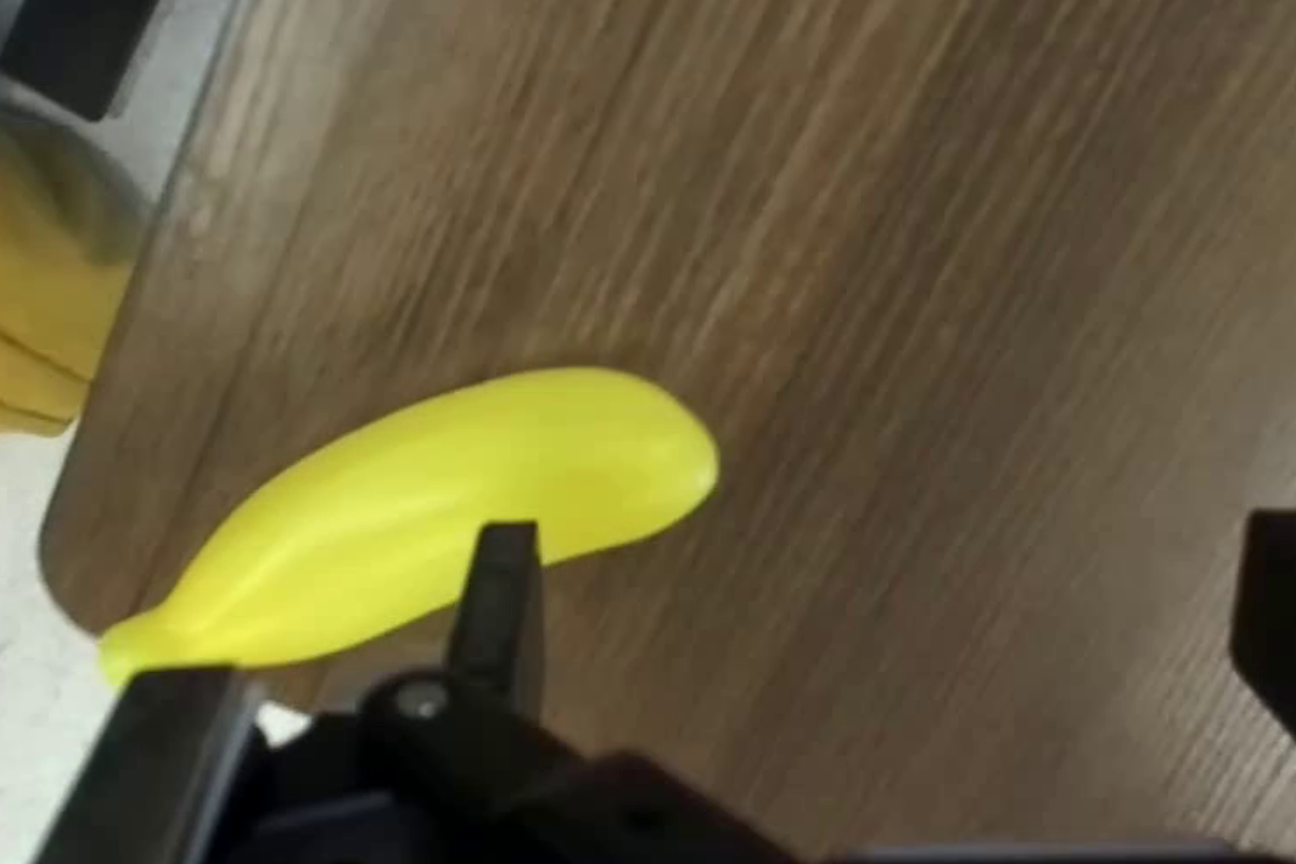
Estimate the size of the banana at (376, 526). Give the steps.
Physical size ≈ 9.3 cm
Edge pixels: (120, 622), (687, 412)
Size in pixels = sqrt((687 - 120)^2 + (622 - 412)^2) = 605 px
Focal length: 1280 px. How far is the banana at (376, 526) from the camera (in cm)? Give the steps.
Depth = focal length * physical size / size in pixels = 1280 * 9.3 / 605 = 19.7 cm
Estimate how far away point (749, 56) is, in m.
0.206
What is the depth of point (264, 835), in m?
0.107
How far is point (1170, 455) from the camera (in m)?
0.229
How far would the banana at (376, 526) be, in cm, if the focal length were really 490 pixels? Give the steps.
Depth = focal length * physical size / size in pixels = 490 * 9.3 / 605 = 7.5 cm
